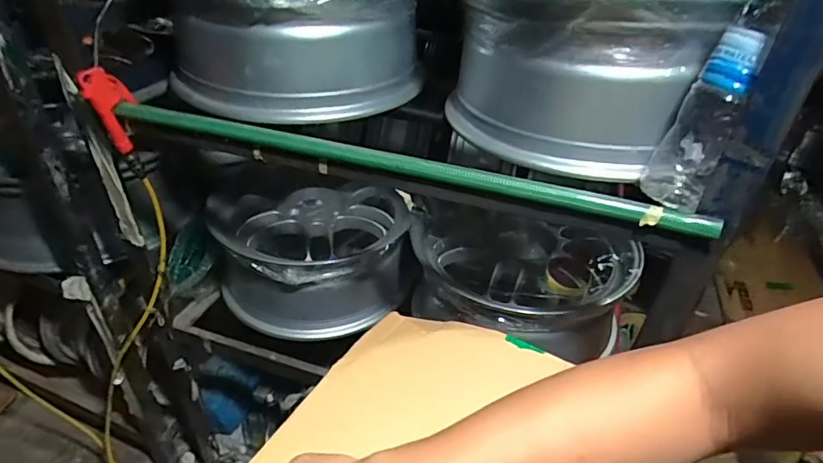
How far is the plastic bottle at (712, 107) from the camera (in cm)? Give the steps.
Edge pixels: (751, 29), (663, 206)
Physical span ~ 21.3 cm
Apparent span = sqrt((751 - 663)**2 + (206 - 29)**2) = 198 px
Focal length ~ 490 px
Distance = focal length * physical span / apparent span = 490 * 21.3 / 198 = 52.7 cm
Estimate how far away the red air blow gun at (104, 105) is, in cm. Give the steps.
Edge pixels: (79, 71), (132, 153)
Physical span ~ 14.8 cm
Apparent span = sqrt((132 - 79)**2 + (153 - 71)**2) = 98 px
Distance = focal length * physical span / apparent span = 490 * 14.8 / 98 = 74.0 cm
